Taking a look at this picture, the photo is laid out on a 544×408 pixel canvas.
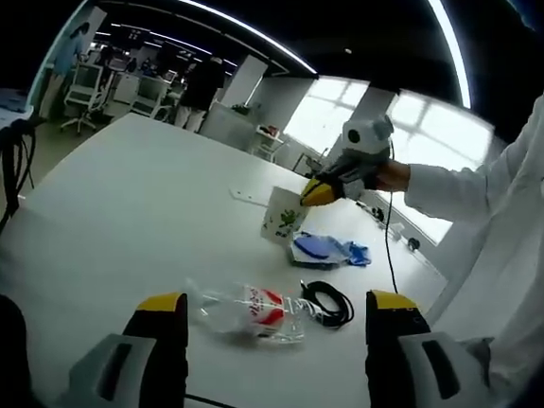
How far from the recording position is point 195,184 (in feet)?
1.545

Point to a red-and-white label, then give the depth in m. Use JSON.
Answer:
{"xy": [267, 308], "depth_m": 0.191}

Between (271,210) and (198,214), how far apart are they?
0.163 m

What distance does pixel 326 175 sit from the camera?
1.000ft

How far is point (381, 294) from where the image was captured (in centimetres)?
9.6

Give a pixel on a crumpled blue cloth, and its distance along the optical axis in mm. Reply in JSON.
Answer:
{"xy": [325, 250], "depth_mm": 484}

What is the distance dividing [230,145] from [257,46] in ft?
14.299

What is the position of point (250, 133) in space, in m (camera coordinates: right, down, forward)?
(-0.192, -0.620, 1.664)

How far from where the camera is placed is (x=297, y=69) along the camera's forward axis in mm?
4480

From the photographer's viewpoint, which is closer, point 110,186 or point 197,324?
point 197,324

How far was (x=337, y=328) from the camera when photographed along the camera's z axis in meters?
0.276

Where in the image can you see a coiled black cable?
[328,302]

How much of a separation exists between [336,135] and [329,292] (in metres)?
3.560

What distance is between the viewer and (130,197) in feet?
0.967

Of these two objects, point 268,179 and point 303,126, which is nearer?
point 268,179

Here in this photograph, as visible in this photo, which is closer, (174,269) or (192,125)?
(174,269)

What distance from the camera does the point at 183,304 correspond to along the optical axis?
0.094 m

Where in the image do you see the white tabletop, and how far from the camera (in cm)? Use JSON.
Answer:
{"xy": [149, 209], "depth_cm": 30.1}

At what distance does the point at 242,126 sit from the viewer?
162.7 centimetres

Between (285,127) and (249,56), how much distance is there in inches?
102.01

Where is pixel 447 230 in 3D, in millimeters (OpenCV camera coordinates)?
(2053, 300, 1637)
